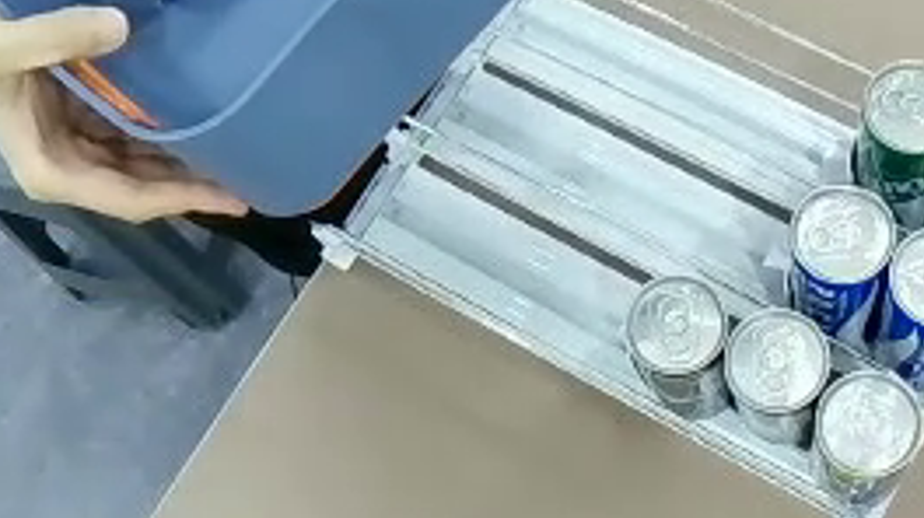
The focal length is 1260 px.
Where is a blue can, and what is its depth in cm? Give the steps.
Position in the image: (841, 232)
Edges: (792, 249), (880, 273)
Apparent size = √((880 − 792)² + (273 − 249)²) = 91 px
Real size ≈ 4.4 cm
Depth = focal length × real size ÷ apparent size = 1260 × 4.4 ÷ 91 = 60.9 cm
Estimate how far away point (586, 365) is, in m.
0.741
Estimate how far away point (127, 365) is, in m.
1.766
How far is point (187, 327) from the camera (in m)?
1.772
